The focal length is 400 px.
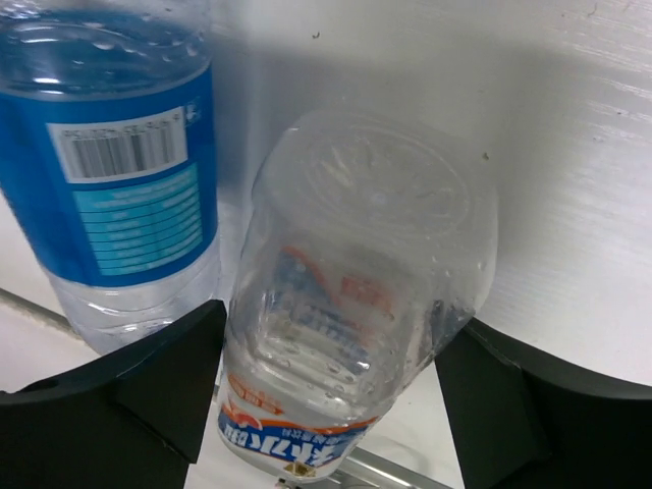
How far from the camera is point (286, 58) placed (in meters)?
0.122

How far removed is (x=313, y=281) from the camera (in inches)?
4.55

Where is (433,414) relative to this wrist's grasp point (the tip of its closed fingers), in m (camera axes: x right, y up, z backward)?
(0.059, -0.071, -0.076)

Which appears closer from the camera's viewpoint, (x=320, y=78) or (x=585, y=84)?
(x=585, y=84)

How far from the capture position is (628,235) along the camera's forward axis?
122 mm

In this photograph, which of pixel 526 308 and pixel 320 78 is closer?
pixel 320 78

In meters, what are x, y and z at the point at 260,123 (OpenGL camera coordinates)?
(-0.026, 0.044, -0.140)

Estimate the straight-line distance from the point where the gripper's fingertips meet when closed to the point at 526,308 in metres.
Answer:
0.077

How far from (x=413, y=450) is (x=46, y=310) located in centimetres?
30.2

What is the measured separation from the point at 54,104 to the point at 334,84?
0.074 metres

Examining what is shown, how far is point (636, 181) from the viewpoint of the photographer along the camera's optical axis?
0.366 feet

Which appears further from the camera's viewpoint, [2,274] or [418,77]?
[2,274]

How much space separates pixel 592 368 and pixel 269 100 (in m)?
0.163

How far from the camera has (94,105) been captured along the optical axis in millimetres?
85

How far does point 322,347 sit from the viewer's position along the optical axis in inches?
4.58

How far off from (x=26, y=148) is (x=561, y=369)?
12.4cm

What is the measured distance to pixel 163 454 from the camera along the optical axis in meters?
0.093

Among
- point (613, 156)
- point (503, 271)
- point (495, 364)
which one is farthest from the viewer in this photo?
point (503, 271)

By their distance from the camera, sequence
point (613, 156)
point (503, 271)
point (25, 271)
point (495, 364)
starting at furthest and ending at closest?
point (25, 271) > point (503, 271) > point (613, 156) > point (495, 364)

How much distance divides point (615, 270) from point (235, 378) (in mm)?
129

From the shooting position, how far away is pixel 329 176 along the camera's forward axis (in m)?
0.129

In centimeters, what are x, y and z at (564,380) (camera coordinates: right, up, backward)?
(4.2, -2.4, -7.2)

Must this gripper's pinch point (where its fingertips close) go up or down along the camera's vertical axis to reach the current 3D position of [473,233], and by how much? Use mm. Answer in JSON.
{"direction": "up", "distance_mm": 27}

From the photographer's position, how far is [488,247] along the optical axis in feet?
0.453

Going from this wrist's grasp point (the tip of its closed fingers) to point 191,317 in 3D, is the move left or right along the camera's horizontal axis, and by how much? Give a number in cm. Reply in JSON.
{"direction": "left", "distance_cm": 4.0}

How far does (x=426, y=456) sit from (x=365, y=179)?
212 mm

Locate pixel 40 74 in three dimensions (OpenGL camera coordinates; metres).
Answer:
(-0.061, 0.037, -0.083)
